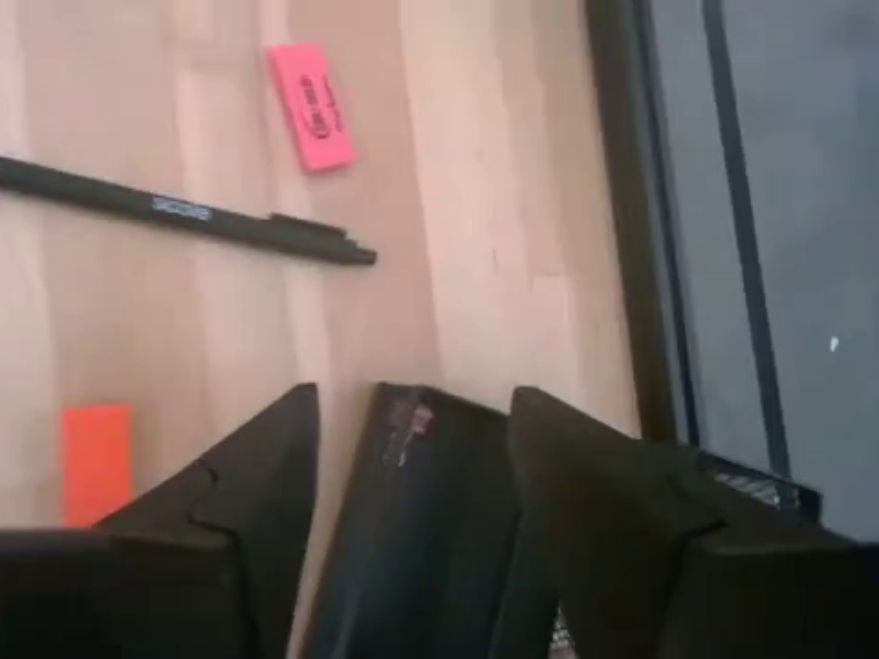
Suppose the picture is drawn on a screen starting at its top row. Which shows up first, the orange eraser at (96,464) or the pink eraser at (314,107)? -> the pink eraser
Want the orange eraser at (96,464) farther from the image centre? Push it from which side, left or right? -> right
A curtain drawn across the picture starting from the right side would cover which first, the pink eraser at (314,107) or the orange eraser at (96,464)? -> the pink eraser
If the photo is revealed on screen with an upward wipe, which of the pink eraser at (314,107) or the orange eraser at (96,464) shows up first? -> the orange eraser
